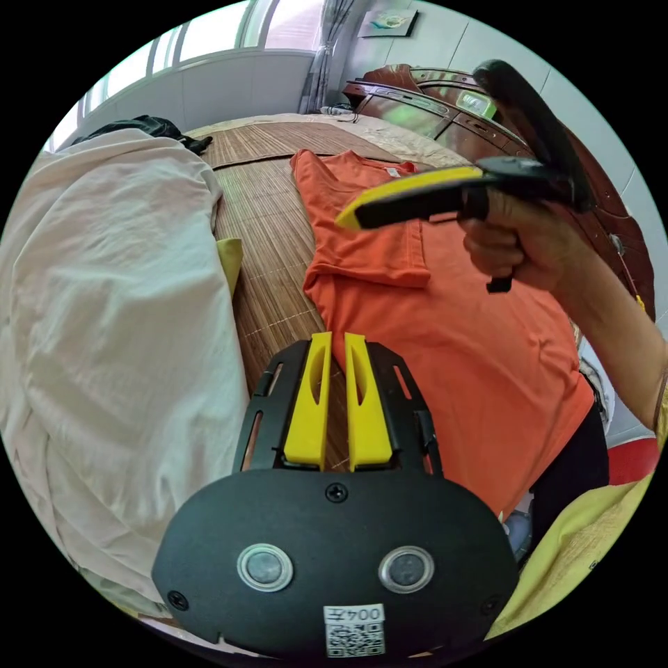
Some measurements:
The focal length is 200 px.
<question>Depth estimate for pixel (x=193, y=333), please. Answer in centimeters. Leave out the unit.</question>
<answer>12.2</answer>
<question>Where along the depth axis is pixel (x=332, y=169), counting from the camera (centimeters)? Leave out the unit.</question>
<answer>33.1</answer>
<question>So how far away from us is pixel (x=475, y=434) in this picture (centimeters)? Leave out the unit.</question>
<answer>17.1</answer>
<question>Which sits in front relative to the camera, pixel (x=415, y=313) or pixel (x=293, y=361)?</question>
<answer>pixel (x=293, y=361)</answer>
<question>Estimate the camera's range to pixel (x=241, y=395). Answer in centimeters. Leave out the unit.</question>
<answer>12.6</answer>
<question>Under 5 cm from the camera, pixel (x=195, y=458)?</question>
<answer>no</answer>
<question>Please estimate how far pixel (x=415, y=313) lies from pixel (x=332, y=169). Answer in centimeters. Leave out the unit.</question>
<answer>37.2</answer>
